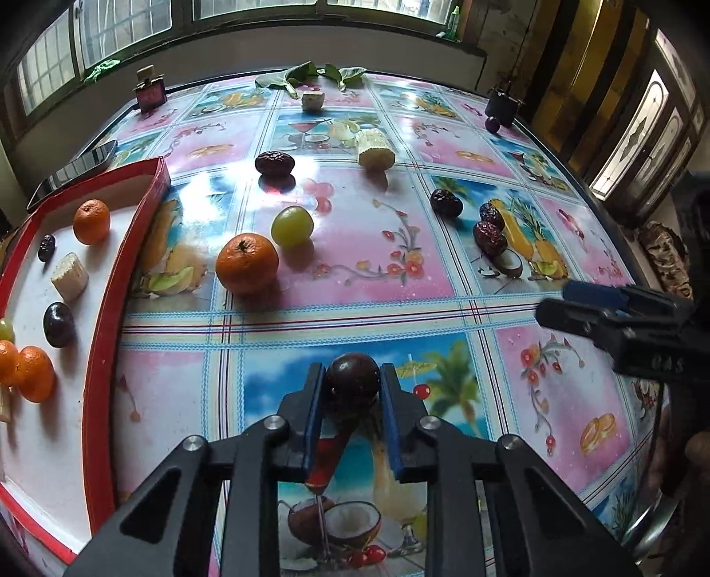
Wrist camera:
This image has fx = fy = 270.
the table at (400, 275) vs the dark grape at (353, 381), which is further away the table
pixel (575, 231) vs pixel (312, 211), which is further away pixel (575, 231)
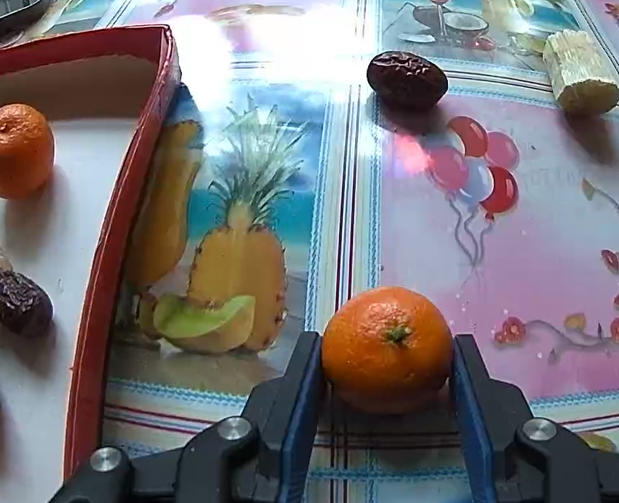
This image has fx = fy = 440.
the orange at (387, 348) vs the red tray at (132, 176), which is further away the red tray
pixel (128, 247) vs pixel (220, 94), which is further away pixel (220, 94)
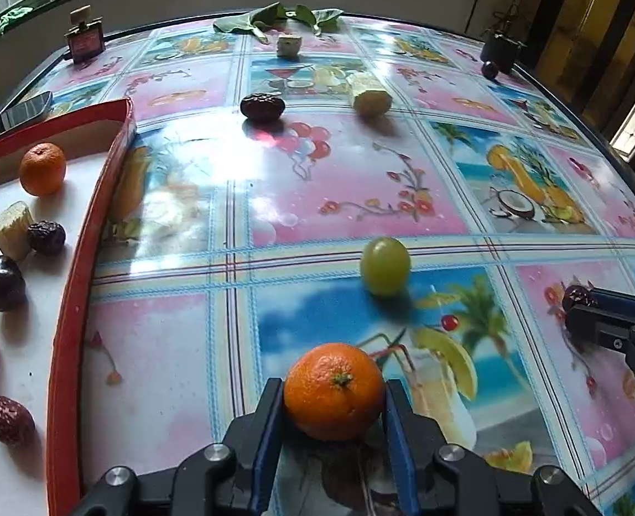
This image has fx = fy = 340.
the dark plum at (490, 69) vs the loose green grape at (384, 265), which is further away the dark plum
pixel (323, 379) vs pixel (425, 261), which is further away pixel (425, 261)
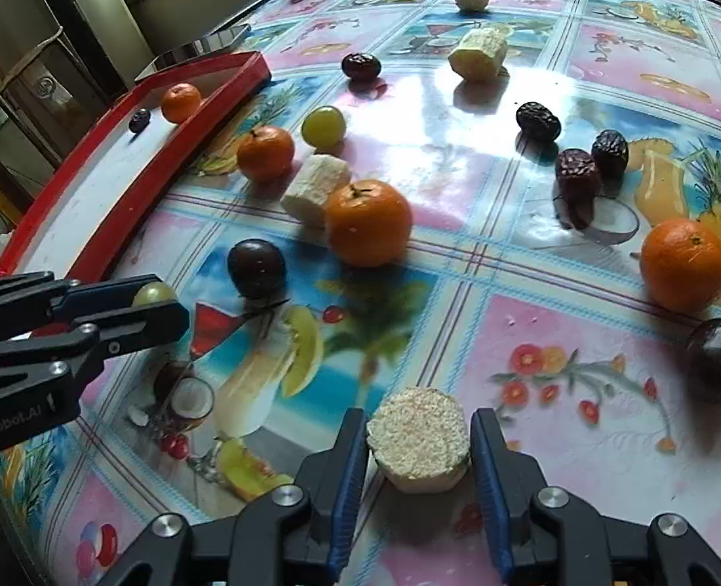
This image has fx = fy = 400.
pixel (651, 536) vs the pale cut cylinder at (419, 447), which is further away the pale cut cylinder at (419, 447)
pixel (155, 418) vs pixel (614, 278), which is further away pixel (155, 418)
